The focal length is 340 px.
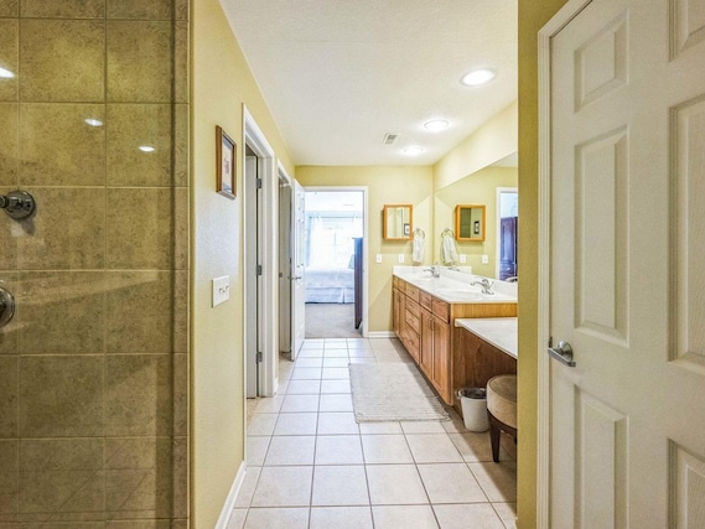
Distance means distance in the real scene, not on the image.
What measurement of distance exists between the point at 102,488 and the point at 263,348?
1654mm

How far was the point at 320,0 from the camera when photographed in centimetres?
153

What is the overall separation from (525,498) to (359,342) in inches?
123

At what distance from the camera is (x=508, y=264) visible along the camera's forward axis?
2.91m

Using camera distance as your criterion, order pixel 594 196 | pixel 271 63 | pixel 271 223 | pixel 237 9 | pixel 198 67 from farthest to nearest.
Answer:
1. pixel 271 223
2. pixel 271 63
3. pixel 237 9
4. pixel 198 67
5. pixel 594 196

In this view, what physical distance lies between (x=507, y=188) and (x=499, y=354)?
4.56 ft

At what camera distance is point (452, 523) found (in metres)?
1.56

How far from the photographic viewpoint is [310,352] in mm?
4071

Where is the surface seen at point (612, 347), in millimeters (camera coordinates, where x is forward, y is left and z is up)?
(957, -715, -229)

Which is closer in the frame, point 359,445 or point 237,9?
point 237,9

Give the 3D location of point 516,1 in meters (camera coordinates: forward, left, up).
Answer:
(1.57, -0.74, 1.20)

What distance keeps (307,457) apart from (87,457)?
1175mm

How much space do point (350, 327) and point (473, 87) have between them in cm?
375

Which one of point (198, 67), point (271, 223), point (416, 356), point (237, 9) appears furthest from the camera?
point (416, 356)

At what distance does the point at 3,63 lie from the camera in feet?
3.66

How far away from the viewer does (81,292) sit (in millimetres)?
1148

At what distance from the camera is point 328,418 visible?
2.48 metres

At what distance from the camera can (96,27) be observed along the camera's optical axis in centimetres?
113

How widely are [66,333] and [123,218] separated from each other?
1.47ft

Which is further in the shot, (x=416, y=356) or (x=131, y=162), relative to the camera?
(x=416, y=356)

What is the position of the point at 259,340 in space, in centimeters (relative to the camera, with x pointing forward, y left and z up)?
(282, 78, -63)

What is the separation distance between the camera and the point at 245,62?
77.8 inches

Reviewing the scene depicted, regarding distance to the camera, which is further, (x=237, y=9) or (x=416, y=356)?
(x=416, y=356)
